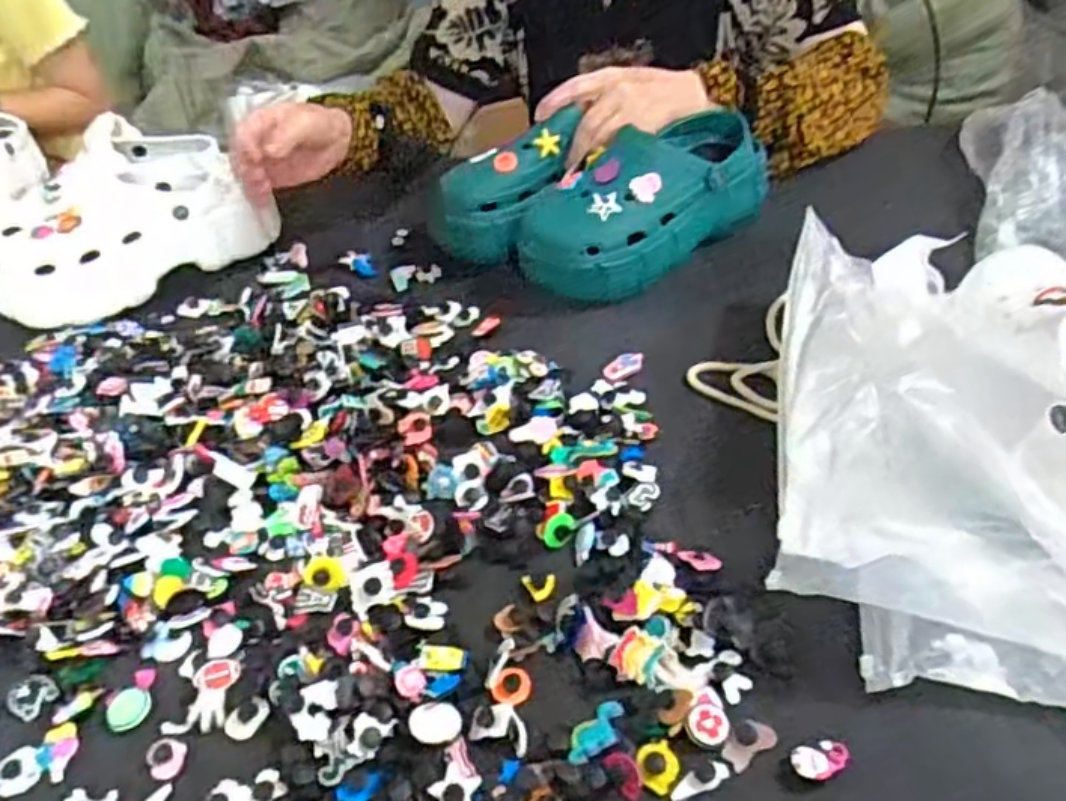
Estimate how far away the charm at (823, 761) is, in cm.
43.7
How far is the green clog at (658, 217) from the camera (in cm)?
78.0
